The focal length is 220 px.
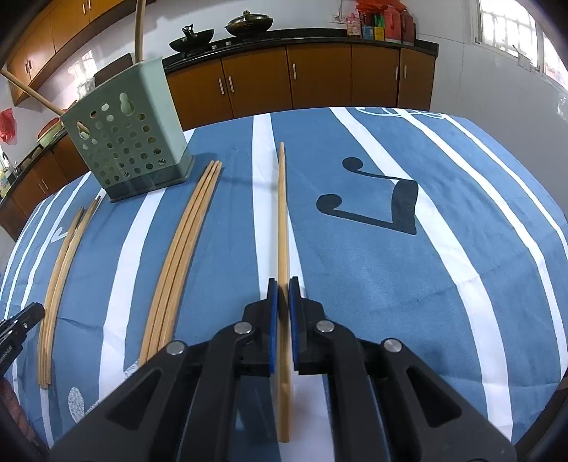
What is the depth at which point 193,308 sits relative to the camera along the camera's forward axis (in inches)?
5.02

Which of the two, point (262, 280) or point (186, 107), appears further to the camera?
point (186, 107)

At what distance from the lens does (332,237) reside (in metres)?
0.152

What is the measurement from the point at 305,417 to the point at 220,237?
135mm

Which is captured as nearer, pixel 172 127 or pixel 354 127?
pixel 172 127

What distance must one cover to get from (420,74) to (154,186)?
181.1cm

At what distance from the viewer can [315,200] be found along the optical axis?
179 millimetres

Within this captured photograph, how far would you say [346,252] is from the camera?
143 millimetres

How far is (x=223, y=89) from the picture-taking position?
1.052 m

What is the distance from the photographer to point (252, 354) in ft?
0.220

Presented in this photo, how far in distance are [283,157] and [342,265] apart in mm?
136

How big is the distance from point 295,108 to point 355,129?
1.162 meters

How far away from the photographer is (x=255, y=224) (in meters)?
0.168

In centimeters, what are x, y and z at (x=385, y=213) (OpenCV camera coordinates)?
(8.2, -1.5, 16.2)

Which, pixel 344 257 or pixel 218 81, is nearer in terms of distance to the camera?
pixel 344 257

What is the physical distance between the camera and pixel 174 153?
200mm

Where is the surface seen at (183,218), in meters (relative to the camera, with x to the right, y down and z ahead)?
(-0.086, -0.012, 0.175)

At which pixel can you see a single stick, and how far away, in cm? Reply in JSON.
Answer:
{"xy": [282, 213], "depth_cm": 16.7}
